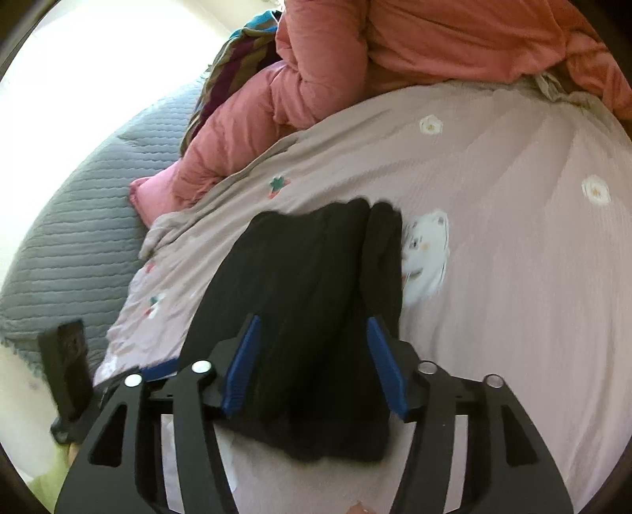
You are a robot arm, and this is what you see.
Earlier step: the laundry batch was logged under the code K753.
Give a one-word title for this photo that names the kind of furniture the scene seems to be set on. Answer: Bed
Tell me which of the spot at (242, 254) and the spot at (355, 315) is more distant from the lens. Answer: The spot at (242, 254)
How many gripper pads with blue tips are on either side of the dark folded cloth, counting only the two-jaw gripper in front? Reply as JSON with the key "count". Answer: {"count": 2}
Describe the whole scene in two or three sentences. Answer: A folded black piece of fabric lies on a pale pink sheet printed with small pictures, with the open jaws of a gripper around its lower part. Behind it is a bunched-up coral-pink cover, with a striped cloth tucked beside it. A grey-blue quilted surface shows on the left.
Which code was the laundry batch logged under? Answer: Code K753
